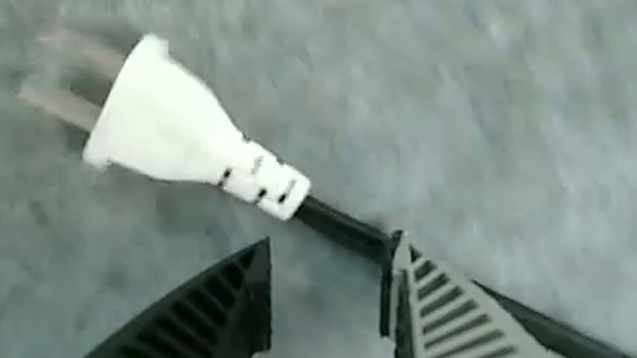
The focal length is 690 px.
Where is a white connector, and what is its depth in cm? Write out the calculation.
Position in the image: (161, 124)
Edge pixels: (127, 167), (206, 85)
Size in pixels = sqrt((206 - 127)^2 + (167 - 85)^2) = 114 px
Actual size ≈ 2.0 cm
Depth = focal length * actual size / size in pixels = 690 * 2.0 / 114 = 12.1 cm
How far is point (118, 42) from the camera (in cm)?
13.1
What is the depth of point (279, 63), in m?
0.13
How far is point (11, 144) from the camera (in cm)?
13.4
